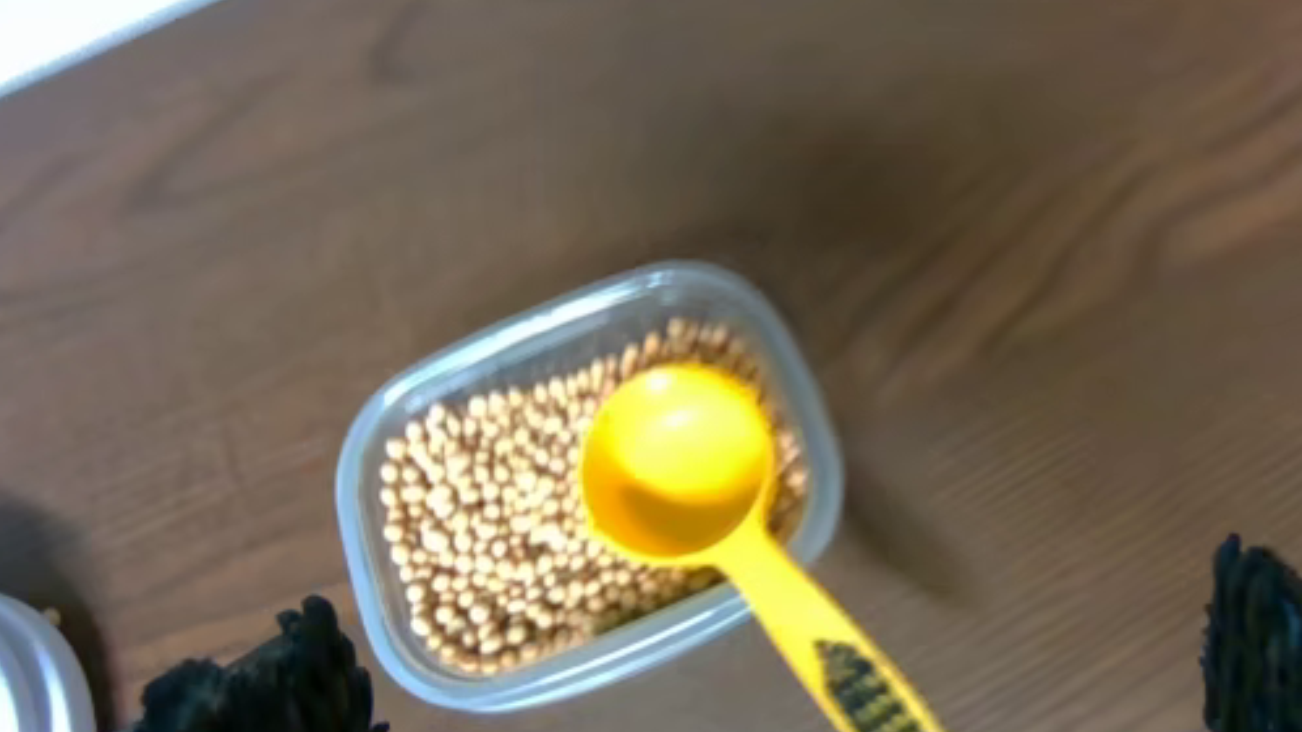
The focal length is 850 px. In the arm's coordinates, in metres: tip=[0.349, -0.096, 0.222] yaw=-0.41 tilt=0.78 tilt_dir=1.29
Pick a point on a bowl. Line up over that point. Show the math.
Bowl: at (584, 325)
Spot straight below the gripper: (820, 665)
Gap right in the picture ~ -0.080 m
Gap up in the picture ~ 0.109 m
Picture right, in the arm's axes = (cos(yaw), sin(yaw)) = (cos(-0.41), sin(-0.41)) = (0.917, -0.399)
Picture up, in the arm's axes = (-sin(yaw), cos(yaw)) = (0.399, 0.917)
Move = gap right * picture right + gap up * picture up = -0.080 * (0.917, -0.399) + 0.109 * (0.399, 0.917) = (-0.030, 0.132) m
Goal = tip + move = (0.349, -0.096) + (-0.030, 0.132) = (0.319, 0.036) m
Length of the move = sqrt((-0.030)**2 + 0.132**2) = 0.135 m
Already lined up (within 0.02 m)? 0.135 >= 0.02, so no
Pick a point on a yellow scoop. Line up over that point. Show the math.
Yellow scoop: at (675, 450)
Spot straight below the gripper: (820, 665)
Gap right in the picture ~ -0.047 m
Gap up in the picture ~ 0.066 m
Picture right, in the arm's axes = (cos(yaw), sin(yaw)) = (cos(-0.41), sin(-0.41)) = (0.917, -0.399)
Picture up, in the arm's axes = (-sin(yaw), cos(yaw)) = (0.399, 0.917)
Move = gap right * picture right + gap up * picture up = -0.047 * (0.917, -0.399) + 0.066 * (0.399, 0.917) = (-0.017, 0.079) m
Goal = tip + move = (0.349, -0.096) + (-0.017, 0.079) = (0.332, -0.017) m
Length of the move = sqrt((-0.017)**2 + 0.079**2) = 0.081 m
Already lined up (within 0.02 m)? 0.081 >= 0.02, so no
